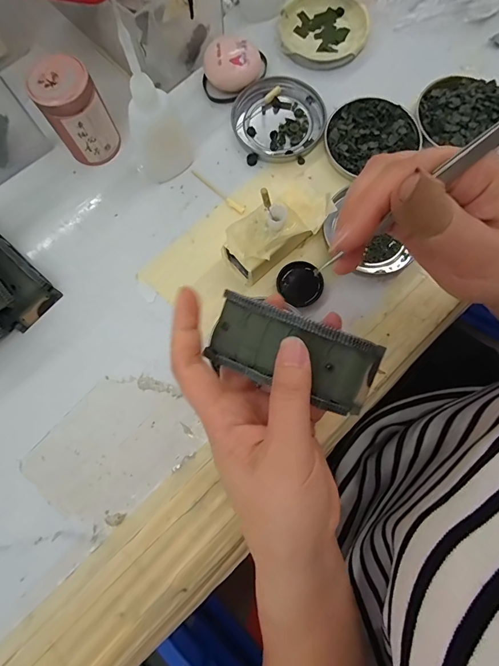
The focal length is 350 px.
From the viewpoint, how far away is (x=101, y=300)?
282 millimetres

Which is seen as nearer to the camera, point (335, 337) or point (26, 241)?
point (335, 337)

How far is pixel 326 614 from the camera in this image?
0.646 ft

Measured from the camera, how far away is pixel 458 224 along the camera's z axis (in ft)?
0.522

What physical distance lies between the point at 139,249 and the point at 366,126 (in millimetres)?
217

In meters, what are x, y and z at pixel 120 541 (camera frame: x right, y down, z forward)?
(-0.090, 0.146, 0.248)

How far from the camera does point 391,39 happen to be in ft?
1.092

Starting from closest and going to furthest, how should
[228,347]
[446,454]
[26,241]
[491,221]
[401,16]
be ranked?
1. [491,221]
2. [228,347]
3. [446,454]
4. [26,241]
5. [401,16]

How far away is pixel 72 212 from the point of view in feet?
0.984

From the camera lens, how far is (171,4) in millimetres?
265

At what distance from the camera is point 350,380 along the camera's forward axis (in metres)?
0.195

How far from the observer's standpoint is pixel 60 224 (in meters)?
0.298

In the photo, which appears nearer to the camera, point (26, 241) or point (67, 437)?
point (67, 437)

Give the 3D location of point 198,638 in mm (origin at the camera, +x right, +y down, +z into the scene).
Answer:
(-56, 336, 388)

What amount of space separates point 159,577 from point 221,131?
353 millimetres

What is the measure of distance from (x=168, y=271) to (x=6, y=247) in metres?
0.123

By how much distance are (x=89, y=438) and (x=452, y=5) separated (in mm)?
480

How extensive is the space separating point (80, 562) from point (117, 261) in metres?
0.224

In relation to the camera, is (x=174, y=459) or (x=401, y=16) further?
(x=401, y=16)

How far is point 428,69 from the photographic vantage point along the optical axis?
0.334 meters

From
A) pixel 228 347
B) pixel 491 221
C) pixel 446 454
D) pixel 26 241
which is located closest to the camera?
pixel 491 221

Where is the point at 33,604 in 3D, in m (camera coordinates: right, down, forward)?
(-0.148, 0.186, 0.242)

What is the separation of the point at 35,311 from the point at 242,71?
0.264 metres
